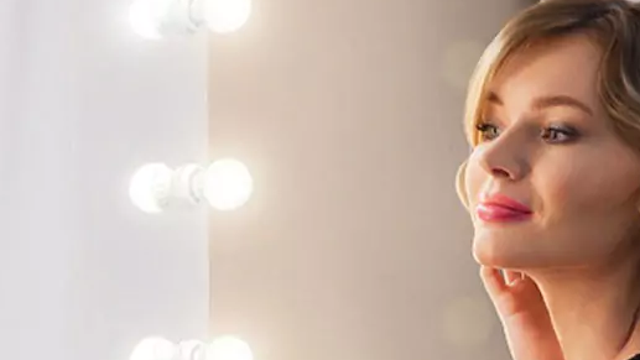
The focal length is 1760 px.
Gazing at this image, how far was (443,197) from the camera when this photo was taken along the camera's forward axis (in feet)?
6.95

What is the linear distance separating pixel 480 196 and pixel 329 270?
0.36 m

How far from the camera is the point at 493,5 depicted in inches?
86.1

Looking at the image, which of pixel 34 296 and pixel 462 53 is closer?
pixel 34 296

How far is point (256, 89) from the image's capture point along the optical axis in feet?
6.39

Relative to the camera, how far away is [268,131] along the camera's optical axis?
1958 mm

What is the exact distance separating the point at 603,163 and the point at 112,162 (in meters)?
0.50

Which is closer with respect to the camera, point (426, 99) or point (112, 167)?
point (112, 167)

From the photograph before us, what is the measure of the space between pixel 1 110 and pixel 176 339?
0.31 m

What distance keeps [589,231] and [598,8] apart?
0.68ft

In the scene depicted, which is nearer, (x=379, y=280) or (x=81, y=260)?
(x=81, y=260)

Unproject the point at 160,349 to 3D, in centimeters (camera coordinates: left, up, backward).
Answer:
(16, -17, -179)

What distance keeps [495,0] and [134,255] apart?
64cm

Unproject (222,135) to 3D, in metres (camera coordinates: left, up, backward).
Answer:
(0.11, 0.05, -1.92)

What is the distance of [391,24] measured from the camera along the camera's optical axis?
2.07 m

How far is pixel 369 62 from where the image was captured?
2052mm

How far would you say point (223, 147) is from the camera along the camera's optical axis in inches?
75.6

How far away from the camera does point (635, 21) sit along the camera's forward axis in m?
1.60

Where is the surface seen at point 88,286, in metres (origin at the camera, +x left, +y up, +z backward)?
(0.23, -0.11, -1.75)

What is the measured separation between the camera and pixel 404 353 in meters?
2.08

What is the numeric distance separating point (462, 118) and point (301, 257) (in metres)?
0.30
